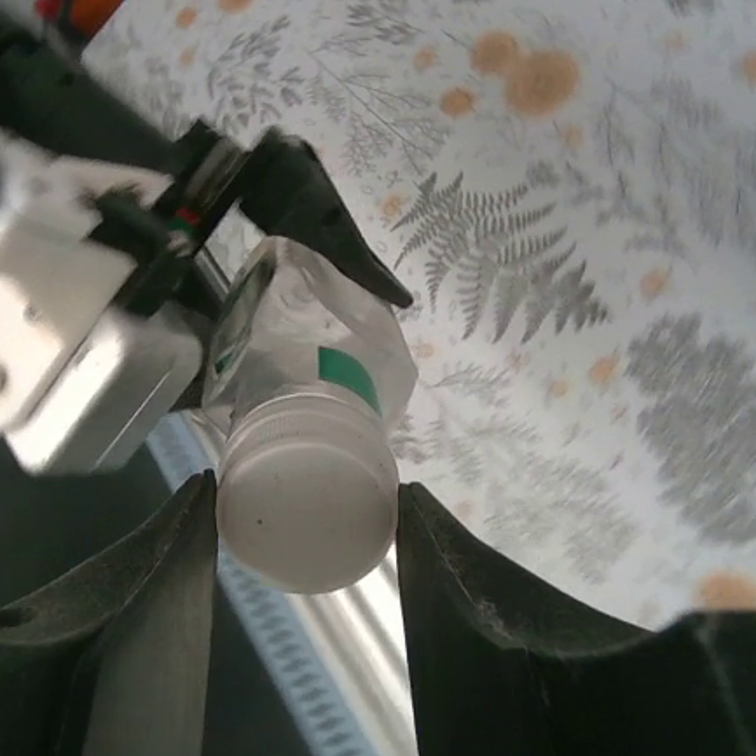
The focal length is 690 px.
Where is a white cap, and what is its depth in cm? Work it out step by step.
Position in the image: (306, 510)
Edges: (307, 393), (307, 592)
Size in pixels = 592 - 393 = 199 px
Physical size ≈ 4.2 cm
Distance from the camera = focal length · physical size / size in pixels = 690 · 4.2 / 199 = 14.6 cm
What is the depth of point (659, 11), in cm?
41.5
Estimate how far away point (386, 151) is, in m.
0.49
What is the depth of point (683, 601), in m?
0.38
